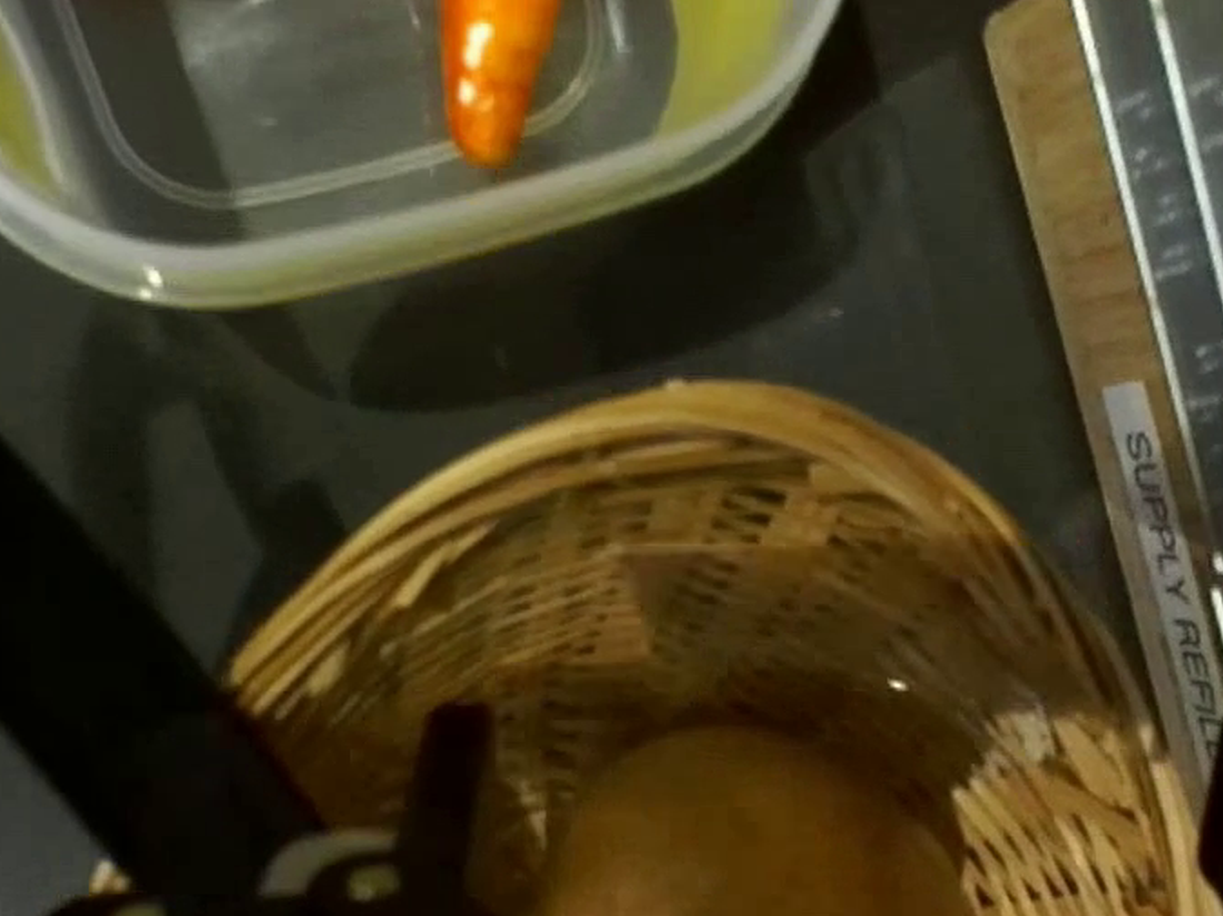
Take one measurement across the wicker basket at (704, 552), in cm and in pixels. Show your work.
Actual span ≈ 12.0 cm
Edges: (319, 571), (1173, 777)
Apparent span = √((1173 − 319)² + (777 − 571)²) = 878 px
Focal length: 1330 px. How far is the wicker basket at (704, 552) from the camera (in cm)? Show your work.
Depth = focal length × actual span / apparent span = 1330 × 12.0 / 878 = 18.2 cm
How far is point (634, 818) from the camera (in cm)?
18.5
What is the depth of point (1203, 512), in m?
0.213
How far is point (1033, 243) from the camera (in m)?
0.242
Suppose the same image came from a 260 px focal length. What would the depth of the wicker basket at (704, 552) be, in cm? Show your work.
Depth = focal length × actual span / apparent span = 260 × 12.0 / 878 = 3.6 cm
